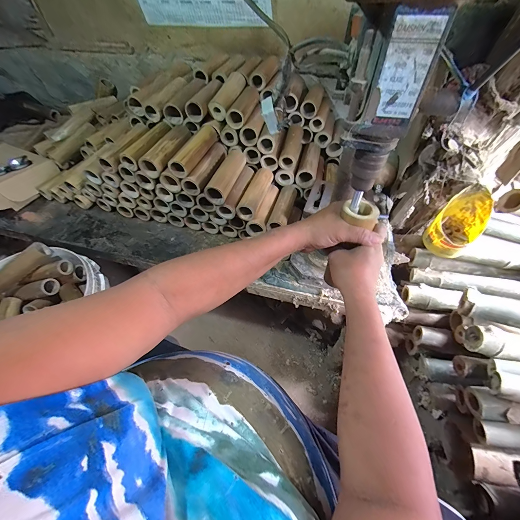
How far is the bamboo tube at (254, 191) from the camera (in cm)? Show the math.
Opposite edges: (270, 170), (243, 219)
True span ≈ 15.7 cm
Span in pixels = √((270 − 243)² + (219 − 170)²) = 56 px
Focal length ≈ 260 px
Distance = focal length × true span ÷ span in pixels = 260 × 15.7 ÷ 56 = 72.9 cm
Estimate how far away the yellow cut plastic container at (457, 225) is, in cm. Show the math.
Opposite edges: (430, 252), (490, 192)
True span ≈ 18.8 cm
Span in pixels = √((490 − 430)² + (252 − 192)²) = 85 px
Distance = focal length × true span ÷ span in pixels = 260 × 18.8 ÷ 85 = 57.5 cm
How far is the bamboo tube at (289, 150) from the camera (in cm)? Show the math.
Opposite edges: (298, 125), (285, 170)
True span ≈ 14.1 cm
Span in pixels = √((298 − 285)² + (170 − 125)²) = 47 px
Distance = focal length × true span ÷ span in pixels = 260 × 14.1 ÷ 47 = 78.0 cm
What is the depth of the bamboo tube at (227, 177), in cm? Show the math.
Opposite edges: (242, 152), (210, 202)
True span ≈ 15.7 cm
Span in pixels = √((242 − 210)² + (202 − 152)²) = 59 px
Distance = focal length × true span ÷ span in pixels = 260 × 15.7 ÷ 59 = 69.2 cm
